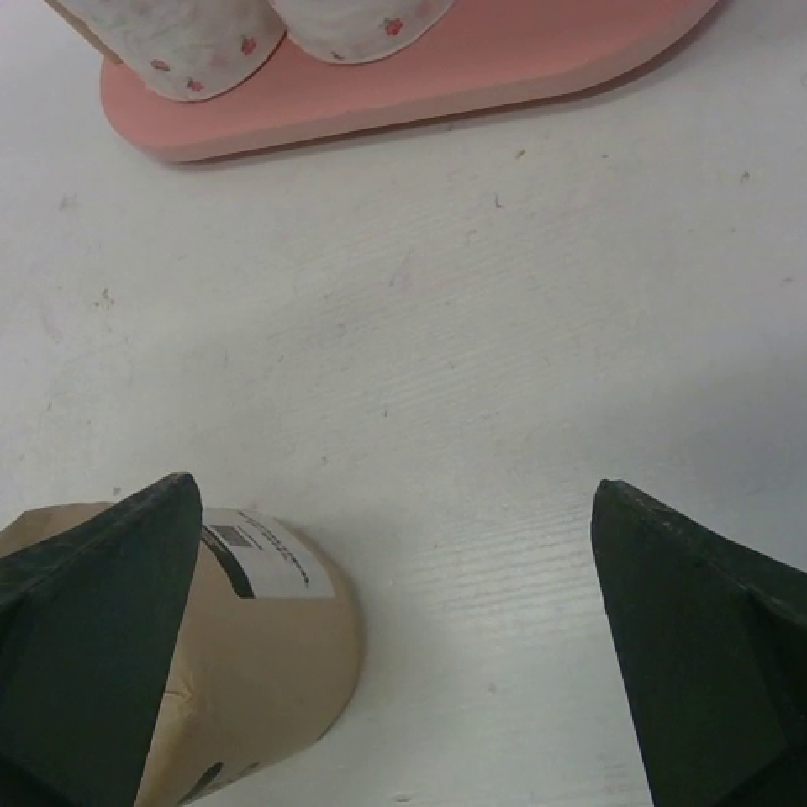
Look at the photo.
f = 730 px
- Which way should I jog the tool to line it up with the white barcode sticker at (273, 567), left or right?
= left
- how far do the fingers have to go forward to get to the white barcode sticker at (273, 567)
Give it in cm. Digits only.
= 4.6
